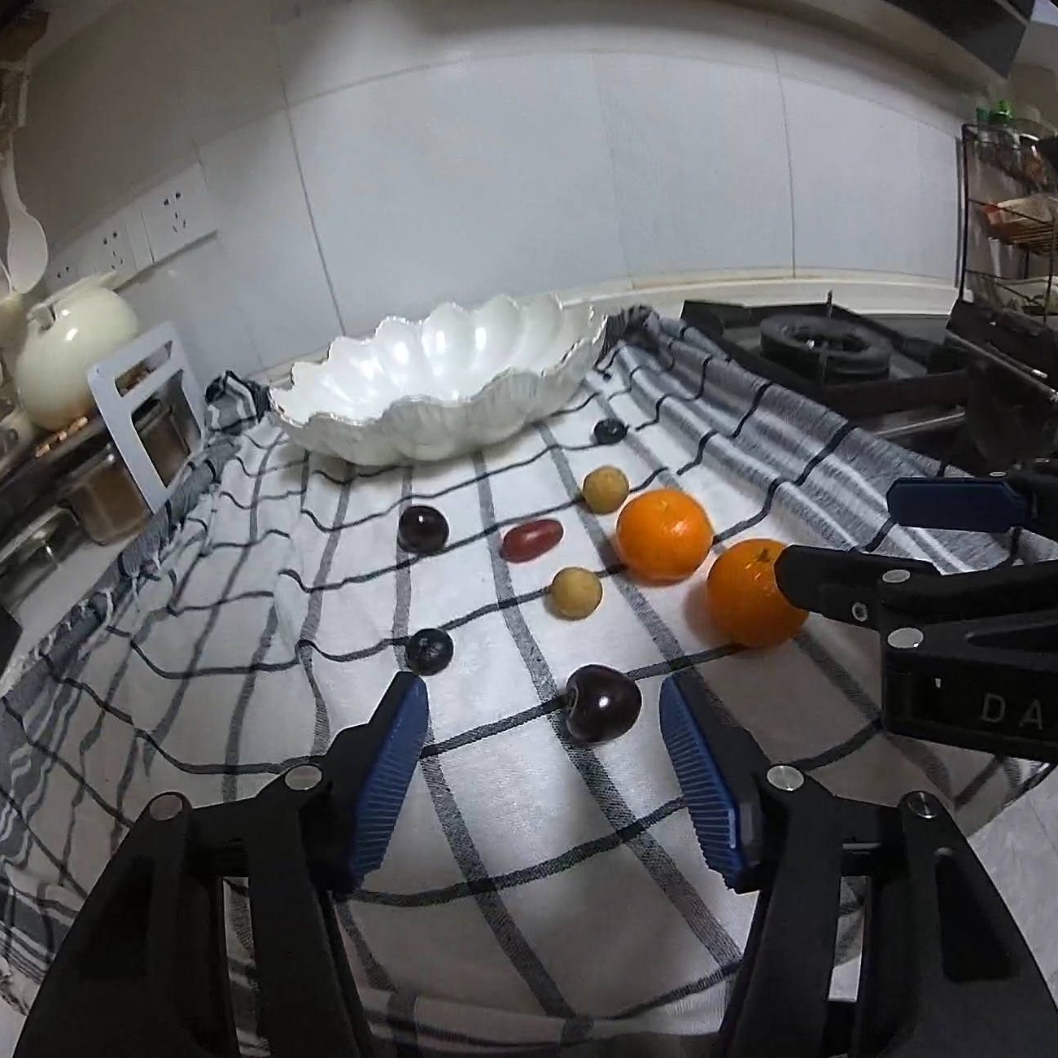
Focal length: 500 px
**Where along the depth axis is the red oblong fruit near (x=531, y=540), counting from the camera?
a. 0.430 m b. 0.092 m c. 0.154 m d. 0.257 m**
d

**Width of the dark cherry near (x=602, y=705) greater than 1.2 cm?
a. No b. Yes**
b

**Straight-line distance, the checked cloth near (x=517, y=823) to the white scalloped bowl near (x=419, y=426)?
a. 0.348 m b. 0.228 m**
b

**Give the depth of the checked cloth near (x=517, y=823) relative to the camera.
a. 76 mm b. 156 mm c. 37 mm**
b

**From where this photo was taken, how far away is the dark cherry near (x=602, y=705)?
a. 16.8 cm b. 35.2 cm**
a

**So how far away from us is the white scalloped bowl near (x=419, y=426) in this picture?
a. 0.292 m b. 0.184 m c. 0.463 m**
a

